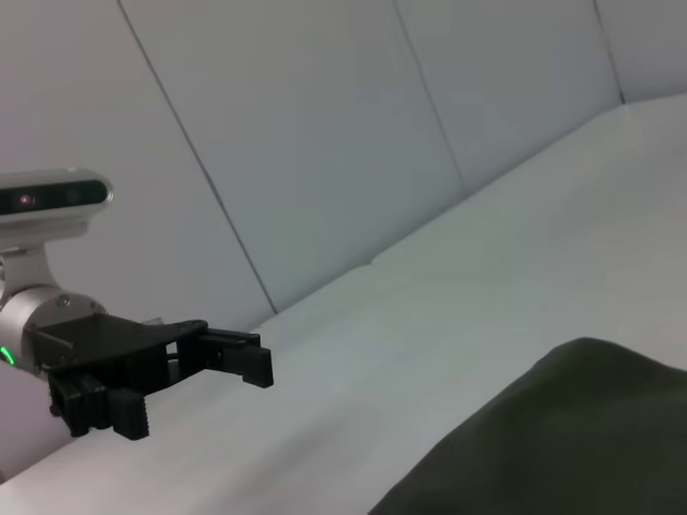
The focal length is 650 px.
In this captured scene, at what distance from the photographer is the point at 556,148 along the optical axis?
111.0cm

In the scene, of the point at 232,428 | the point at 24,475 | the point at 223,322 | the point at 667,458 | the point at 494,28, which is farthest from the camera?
the point at 494,28

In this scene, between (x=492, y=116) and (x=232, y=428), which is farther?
(x=492, y=116)

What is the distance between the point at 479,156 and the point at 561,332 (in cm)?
59.7

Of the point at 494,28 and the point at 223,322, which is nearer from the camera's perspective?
the point at 223,322

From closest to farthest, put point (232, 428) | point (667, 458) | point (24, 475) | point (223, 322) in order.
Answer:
1. point (667, 458)
2. point (232, 428)
3. point (24, 475)
4. point (223, 322)

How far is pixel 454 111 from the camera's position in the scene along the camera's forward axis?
1.062 m

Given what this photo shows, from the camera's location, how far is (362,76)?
3.210 ft

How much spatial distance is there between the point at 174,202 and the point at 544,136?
659 millimetres

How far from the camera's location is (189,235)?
0.891 m

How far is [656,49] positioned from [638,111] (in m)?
0.106

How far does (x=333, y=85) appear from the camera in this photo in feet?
3.144

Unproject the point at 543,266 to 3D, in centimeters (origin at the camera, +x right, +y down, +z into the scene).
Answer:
(20.7, 0.7, 69.6)

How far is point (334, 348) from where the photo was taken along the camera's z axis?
0.729m

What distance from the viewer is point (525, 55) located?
3.644 feet

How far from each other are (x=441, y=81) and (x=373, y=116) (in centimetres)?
13.9

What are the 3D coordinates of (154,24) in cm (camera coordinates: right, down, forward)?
(-25.0, -30.2, 83.8)

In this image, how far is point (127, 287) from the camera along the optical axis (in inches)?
33.91

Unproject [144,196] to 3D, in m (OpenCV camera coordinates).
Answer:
(-0.270, -0.084, 0.859)

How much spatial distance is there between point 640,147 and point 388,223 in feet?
1.242

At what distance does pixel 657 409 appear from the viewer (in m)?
0.398

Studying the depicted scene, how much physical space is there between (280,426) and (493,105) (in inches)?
27.85

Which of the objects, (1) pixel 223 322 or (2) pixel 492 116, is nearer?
(1) pixel 223 322
